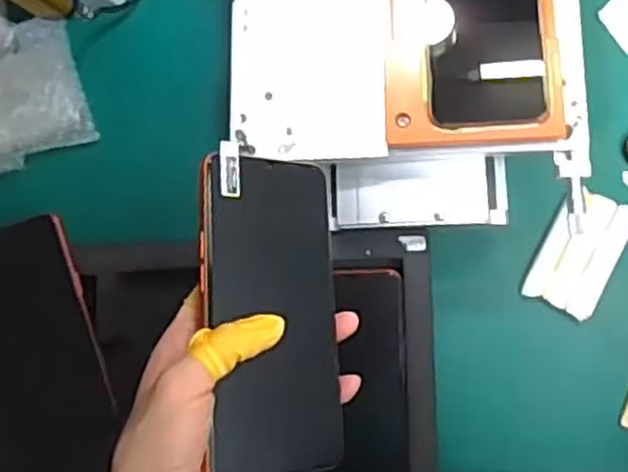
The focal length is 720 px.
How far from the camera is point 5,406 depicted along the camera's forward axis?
0.608 m

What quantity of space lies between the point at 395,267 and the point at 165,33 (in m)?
0.295

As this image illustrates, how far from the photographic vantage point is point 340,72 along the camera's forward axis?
0.474 m

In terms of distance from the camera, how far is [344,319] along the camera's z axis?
405mm

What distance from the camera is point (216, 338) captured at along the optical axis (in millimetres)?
352

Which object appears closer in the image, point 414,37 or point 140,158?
point 414,37

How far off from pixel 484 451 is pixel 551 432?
55 millimetres

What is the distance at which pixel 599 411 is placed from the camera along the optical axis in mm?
545

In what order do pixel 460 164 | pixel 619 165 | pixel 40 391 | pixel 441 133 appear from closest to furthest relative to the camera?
pixel 441 133 → pixel 460 164 → pixel 619 165 → pixel 40 391

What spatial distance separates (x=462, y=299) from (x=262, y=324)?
0.250 metres

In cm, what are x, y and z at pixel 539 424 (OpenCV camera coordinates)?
(17.7, 14.5, 56.5)

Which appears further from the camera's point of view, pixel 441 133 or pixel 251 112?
pixel 251 112

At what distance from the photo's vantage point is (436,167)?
49.3 centimetres

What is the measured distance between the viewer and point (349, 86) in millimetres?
472

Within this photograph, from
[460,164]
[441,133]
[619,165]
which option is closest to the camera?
[441,133]

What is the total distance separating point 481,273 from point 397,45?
20.1cm

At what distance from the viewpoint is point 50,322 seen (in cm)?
62.2

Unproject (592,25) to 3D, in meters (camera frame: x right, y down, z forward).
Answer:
(0.226, -0.170, 0.544)

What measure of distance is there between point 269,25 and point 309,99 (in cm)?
6.1

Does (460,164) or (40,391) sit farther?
(40,391)

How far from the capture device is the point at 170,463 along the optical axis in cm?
33.7

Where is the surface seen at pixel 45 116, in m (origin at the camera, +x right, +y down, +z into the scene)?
(-0.214, -0.099, 0.605)

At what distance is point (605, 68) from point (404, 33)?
0.198 m
